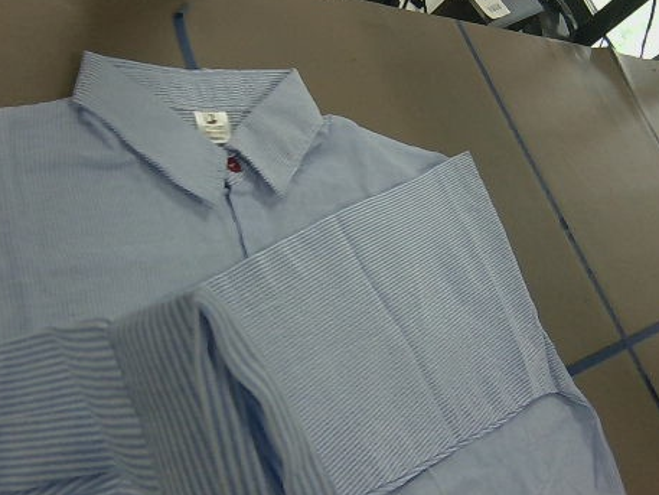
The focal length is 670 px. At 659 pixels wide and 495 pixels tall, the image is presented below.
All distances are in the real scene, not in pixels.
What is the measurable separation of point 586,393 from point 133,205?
16.39 inches

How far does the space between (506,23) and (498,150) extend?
35.7 cm

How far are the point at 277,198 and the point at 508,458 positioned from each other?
246mm

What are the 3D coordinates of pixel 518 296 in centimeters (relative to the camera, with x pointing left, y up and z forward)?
(-16.4, -4.2, 59.0)

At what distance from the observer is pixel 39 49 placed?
398 millimetres

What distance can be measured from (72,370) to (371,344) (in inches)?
8.97

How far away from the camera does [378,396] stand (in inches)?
16.85

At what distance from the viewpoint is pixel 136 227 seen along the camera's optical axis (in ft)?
1.259

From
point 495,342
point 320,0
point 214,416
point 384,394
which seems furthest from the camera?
point 320,0

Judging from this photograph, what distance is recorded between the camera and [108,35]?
437 mm

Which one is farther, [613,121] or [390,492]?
[613,121]

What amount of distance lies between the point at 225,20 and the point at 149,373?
0.366m

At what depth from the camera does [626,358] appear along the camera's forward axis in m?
0.653

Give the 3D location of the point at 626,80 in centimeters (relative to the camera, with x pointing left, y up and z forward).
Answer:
(-46.7, 26.3, 106.0)

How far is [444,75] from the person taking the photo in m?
0.699

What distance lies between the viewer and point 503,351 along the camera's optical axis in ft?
1.772

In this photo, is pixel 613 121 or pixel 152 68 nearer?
pixel 152 68

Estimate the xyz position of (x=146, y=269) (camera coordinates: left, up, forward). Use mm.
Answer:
(103, -12, 376)

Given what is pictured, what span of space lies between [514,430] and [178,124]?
0.326 metres

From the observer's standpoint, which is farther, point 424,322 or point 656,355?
point 656,355

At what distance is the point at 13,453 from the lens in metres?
0.262

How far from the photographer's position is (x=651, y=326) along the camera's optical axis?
0.717 metres

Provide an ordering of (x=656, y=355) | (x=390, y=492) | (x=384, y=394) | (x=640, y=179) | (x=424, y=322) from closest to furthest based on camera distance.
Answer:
(x=390, y=492) → (x=384, y=394) → (x=424, y=322) → (x=656, y=355) → (x=640, y=179)
